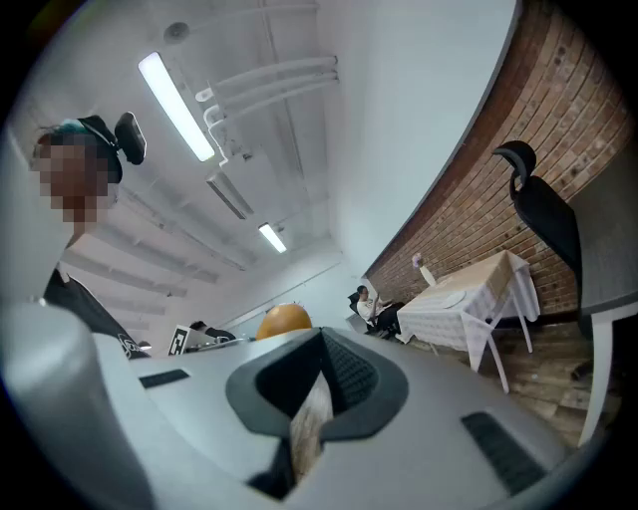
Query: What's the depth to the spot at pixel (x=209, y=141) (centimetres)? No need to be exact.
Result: 112 cm
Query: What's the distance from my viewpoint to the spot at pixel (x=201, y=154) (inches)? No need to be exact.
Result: 46 in
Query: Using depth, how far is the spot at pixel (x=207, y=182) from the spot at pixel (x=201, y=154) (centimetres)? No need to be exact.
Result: 36 cm
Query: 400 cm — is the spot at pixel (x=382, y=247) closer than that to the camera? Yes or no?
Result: yes
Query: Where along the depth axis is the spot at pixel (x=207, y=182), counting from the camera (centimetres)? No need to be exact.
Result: 147 cm
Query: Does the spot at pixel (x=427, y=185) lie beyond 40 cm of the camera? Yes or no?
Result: yes
